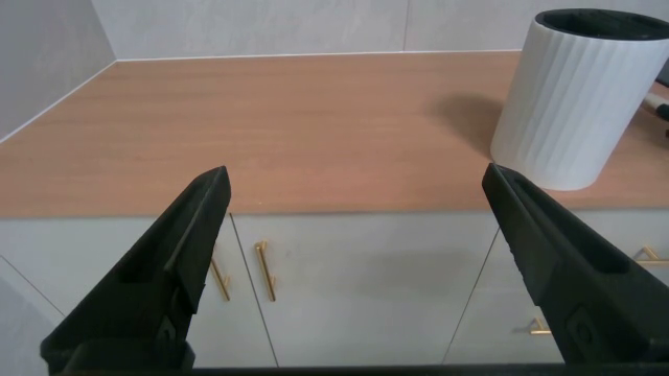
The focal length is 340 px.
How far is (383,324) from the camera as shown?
740 millimetres

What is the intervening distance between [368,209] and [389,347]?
52.5 centimetres

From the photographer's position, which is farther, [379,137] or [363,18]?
[363,18]

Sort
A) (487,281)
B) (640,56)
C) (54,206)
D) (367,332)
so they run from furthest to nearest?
(367,332) > (487,281) > (54,206) > (640,56)

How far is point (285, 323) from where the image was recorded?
73.8 cm

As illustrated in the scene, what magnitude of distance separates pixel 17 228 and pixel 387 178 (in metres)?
0.562

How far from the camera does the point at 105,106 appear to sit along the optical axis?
0.720m

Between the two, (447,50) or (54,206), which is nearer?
(54,206)

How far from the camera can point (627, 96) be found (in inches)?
14.83

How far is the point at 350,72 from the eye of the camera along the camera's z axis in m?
0.825

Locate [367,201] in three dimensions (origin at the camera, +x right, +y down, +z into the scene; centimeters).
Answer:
(4.6, 1.3, 46.3)

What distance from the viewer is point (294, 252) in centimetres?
54.8

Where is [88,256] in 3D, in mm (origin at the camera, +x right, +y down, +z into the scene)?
(-411, 109, 563)

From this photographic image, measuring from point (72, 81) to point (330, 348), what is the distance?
0.874 m

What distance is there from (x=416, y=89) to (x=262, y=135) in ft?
1.169

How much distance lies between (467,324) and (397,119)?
0.472m

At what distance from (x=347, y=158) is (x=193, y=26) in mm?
650

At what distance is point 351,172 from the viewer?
51.0 cm

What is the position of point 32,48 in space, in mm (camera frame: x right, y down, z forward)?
(-602, -286, 673)

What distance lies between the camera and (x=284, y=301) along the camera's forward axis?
0.668 m

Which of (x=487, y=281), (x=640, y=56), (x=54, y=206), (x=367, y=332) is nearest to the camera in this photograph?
(x=640, y=56)

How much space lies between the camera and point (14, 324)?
2.098 ft
